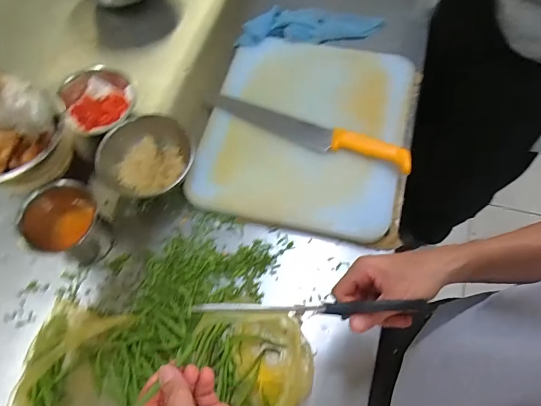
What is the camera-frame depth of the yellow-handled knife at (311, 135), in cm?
67.0
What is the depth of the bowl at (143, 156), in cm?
66.2
